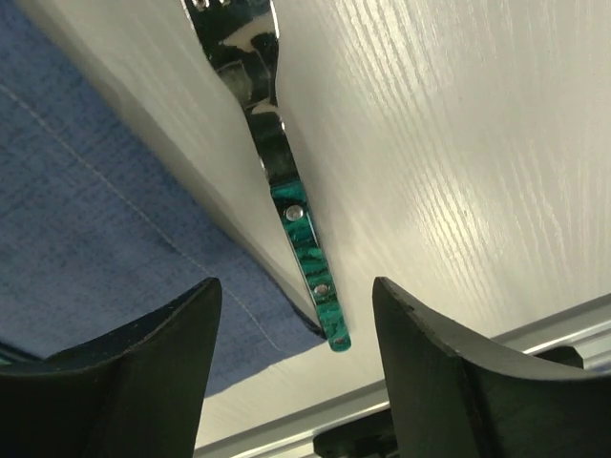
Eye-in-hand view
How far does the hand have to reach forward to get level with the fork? 0.032 metres
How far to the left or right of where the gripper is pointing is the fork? left 0.016 metres
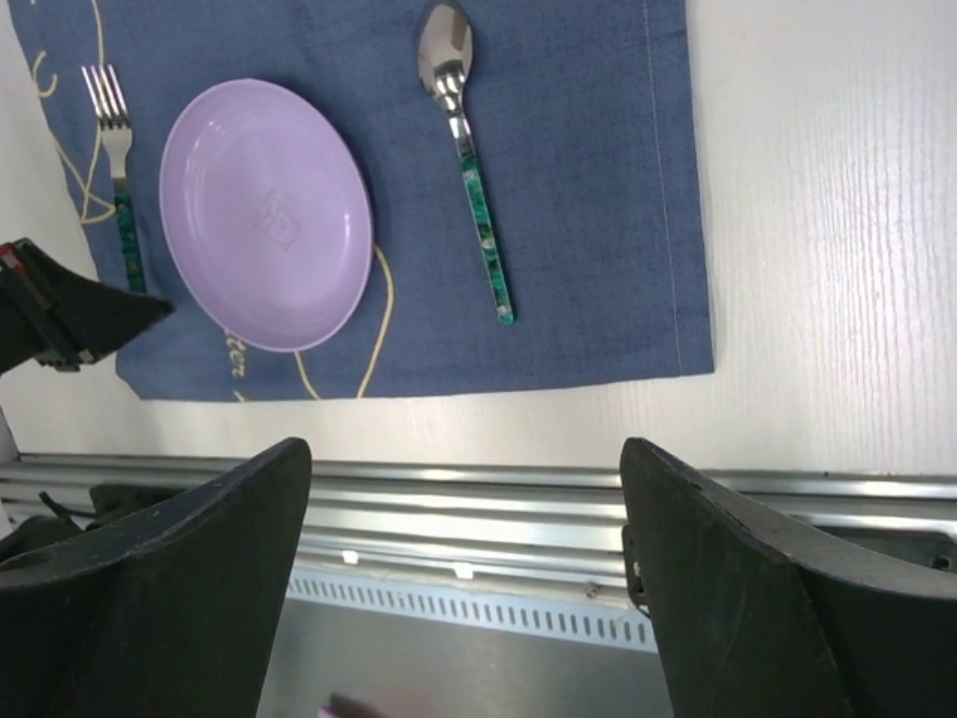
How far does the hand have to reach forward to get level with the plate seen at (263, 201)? 0.313 metres
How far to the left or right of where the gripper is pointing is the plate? left 0.164 metres
